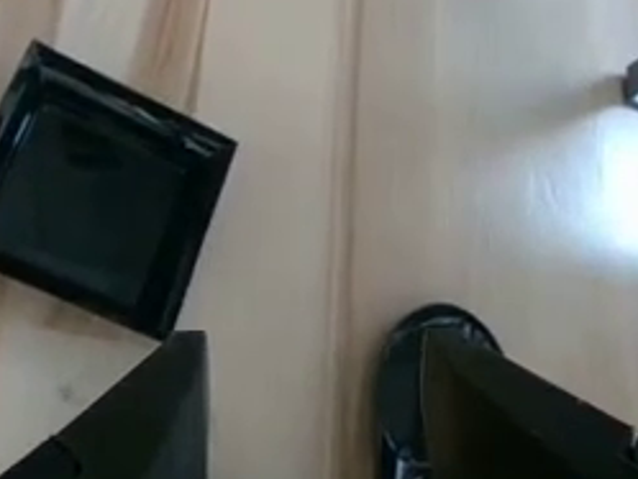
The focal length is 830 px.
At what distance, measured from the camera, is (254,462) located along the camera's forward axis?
0.739ft

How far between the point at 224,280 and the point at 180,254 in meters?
0.02

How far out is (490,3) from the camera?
1.065ft

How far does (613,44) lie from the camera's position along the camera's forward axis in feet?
1.16

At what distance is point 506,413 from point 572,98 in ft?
0.89

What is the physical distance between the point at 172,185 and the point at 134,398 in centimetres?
14.7

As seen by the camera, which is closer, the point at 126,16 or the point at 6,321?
the point at 6,321

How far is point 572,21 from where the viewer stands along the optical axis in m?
0.34

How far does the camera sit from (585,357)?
29.5 centimetres

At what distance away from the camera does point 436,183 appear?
28.5 cm

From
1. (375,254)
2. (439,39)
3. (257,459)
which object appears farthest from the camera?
(439,39)

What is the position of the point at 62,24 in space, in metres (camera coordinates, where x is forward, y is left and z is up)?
(0.235, 0.074, 0.062)

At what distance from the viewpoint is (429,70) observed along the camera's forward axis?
29.9 cm

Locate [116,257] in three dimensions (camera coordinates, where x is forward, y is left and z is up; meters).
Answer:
(0.211, 0.052, -0.005)

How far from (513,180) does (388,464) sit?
0.12m

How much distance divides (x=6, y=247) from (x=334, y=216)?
10.3cm

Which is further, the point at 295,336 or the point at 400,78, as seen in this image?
the point at 400,78

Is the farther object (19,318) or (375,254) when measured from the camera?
(375,254)

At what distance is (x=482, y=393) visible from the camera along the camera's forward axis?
8.8cm

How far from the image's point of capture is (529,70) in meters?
0.32

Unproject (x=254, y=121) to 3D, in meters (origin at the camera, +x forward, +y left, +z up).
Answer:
(0.257, 0.020, 0.036)

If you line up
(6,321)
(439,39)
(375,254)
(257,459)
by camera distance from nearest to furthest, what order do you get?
(6,321) < (257,459) < (375,254) < (439,39)

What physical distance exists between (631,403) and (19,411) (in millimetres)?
208
